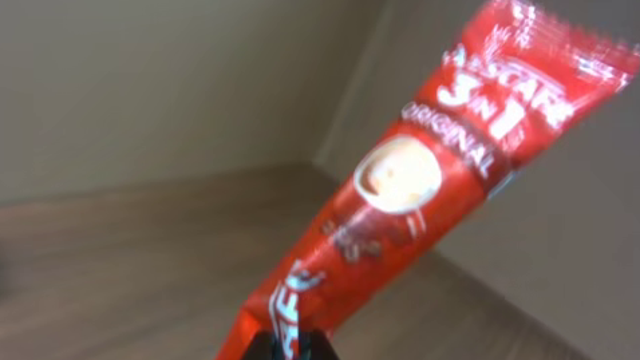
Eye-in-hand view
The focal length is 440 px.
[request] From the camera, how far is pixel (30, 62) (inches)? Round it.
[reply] Approximately 16 in
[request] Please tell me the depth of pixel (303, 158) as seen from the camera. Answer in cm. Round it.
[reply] Approximately 91 cm
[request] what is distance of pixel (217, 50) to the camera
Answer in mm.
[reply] Approximately 588 mm
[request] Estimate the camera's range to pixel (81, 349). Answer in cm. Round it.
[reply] Approximately 36 cm
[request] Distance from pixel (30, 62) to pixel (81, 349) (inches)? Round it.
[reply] Approximately 11 in
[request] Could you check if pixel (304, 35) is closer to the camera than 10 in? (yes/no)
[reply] No
